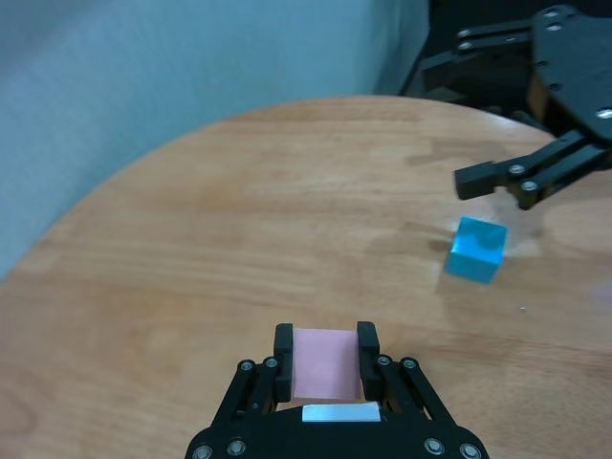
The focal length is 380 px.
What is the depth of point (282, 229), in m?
0.31
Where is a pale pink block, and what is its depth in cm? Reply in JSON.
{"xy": [326, 359], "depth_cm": 16.1}
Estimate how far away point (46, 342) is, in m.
0.29
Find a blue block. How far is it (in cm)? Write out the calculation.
Position in the image: (476, 251)
Edges: (469, 278), (486, 222)
Span in the image = sqrt((486 - 469)**2 + (278 - 222)**2) = 59 px
Real span ~ 4.0 cm
Distance = focal length * real span / span in the image = 380 * 4.0 / 59 = 25.8 cm
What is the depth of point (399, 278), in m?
0.27
